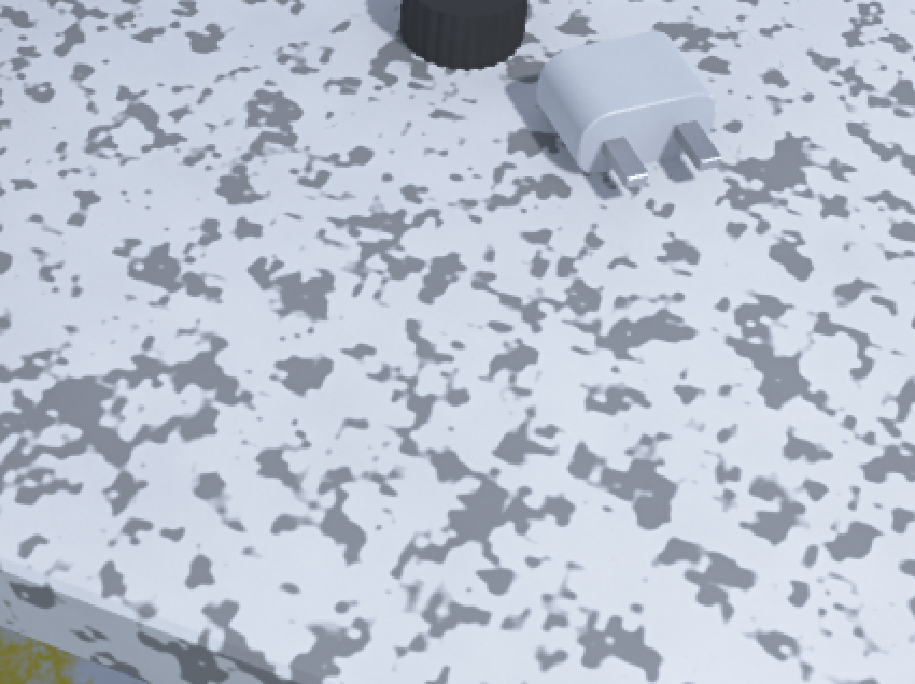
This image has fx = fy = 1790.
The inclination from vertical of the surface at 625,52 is 90°.
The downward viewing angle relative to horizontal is 48°.
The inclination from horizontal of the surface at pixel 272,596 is 0°.
